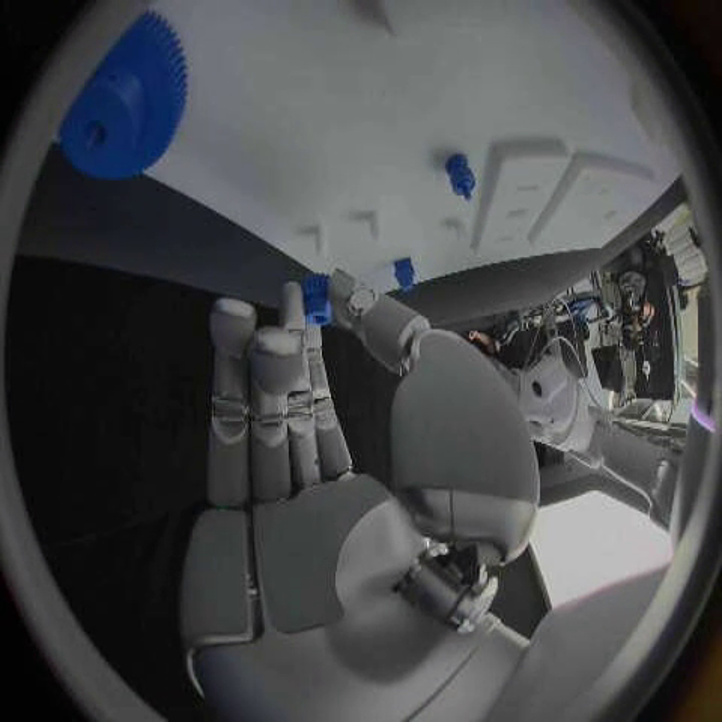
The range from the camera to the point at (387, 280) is 0.25 m.
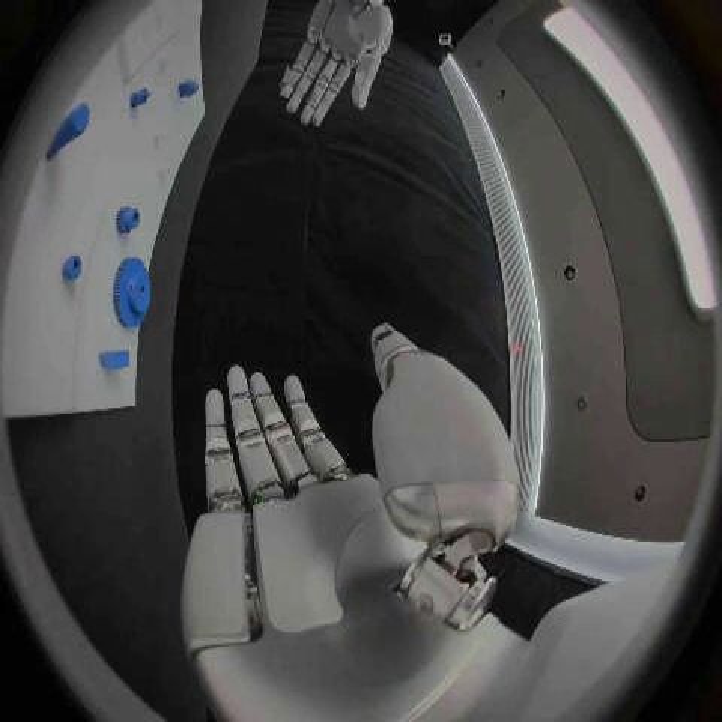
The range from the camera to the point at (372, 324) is 0.69 m.
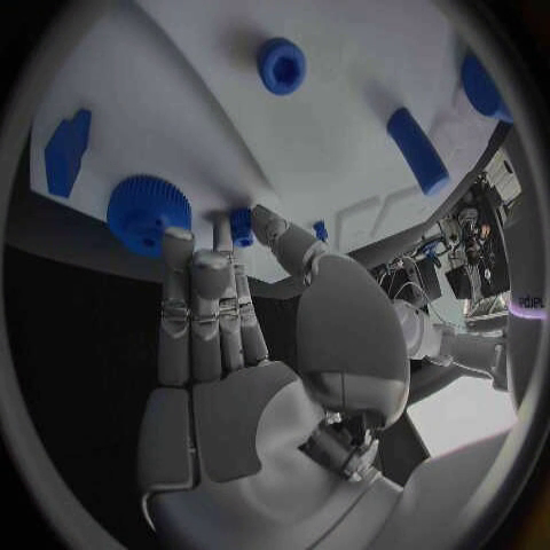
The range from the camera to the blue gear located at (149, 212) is 0.07 m.
